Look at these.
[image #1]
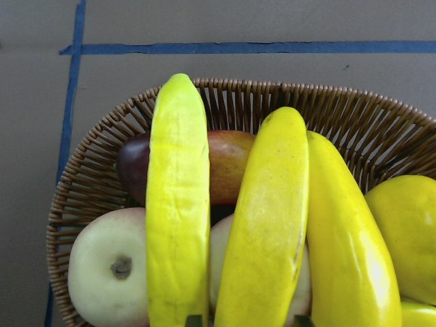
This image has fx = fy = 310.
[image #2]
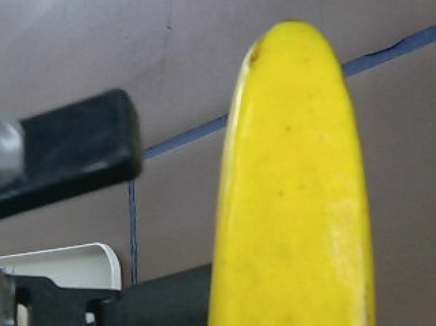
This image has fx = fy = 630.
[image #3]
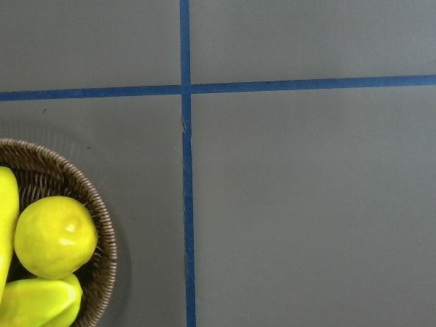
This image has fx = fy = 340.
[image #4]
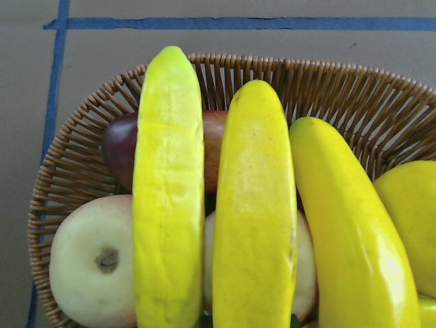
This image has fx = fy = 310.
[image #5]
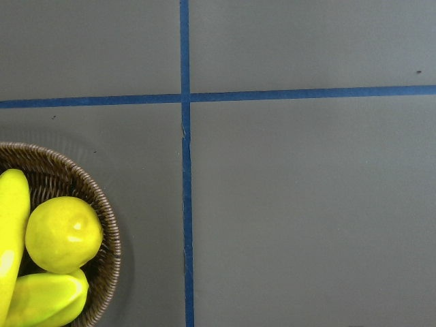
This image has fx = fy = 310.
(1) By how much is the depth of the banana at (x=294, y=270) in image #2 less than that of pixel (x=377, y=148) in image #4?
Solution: 0.102 m
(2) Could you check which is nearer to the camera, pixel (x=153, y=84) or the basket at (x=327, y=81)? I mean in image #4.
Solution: pixel (x=153, y=84)
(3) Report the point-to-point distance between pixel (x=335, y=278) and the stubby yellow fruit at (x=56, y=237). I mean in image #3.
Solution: 0.279 m
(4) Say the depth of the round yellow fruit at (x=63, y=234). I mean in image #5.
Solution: 0.302 m
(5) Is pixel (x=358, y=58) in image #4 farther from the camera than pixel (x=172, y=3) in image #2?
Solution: no
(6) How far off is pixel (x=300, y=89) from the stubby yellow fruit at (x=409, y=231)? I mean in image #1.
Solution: 0.111 m
